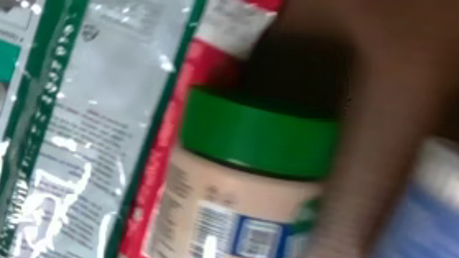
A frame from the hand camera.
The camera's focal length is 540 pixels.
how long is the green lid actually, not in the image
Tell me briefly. Around 6.0 centimetres, longest side.
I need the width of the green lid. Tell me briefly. Maybe 2.3 centimetres.
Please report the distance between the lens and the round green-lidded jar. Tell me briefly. The round green-lidded jar sits about 20.2 centimetres away.
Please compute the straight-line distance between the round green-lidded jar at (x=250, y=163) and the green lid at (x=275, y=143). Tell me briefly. 1.2 centimetres or so.
